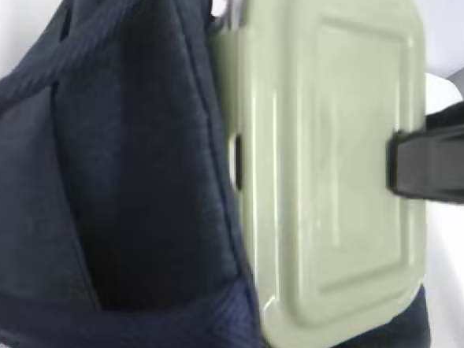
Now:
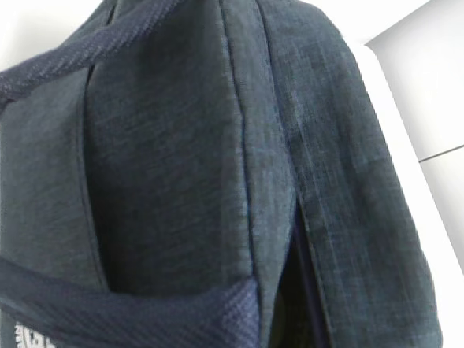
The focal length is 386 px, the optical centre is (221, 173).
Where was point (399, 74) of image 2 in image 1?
out of view
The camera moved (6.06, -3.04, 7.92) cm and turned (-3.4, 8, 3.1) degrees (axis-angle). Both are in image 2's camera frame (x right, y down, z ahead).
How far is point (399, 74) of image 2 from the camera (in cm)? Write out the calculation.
Match in image 1: out of view, so can't triangulate
Estimated depth ≈ 68.2 cm
